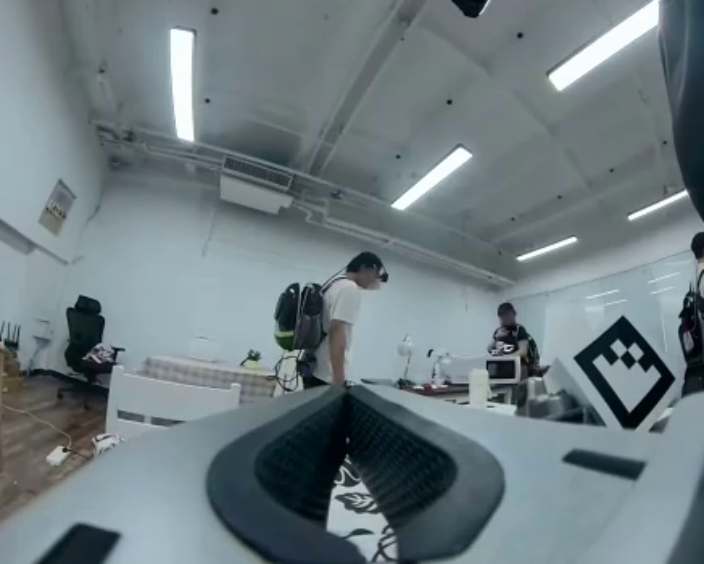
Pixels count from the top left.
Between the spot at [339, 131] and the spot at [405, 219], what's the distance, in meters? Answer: 2.3
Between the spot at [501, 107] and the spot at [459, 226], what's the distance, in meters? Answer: 2.9
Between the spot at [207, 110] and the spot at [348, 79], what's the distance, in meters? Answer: 1.7
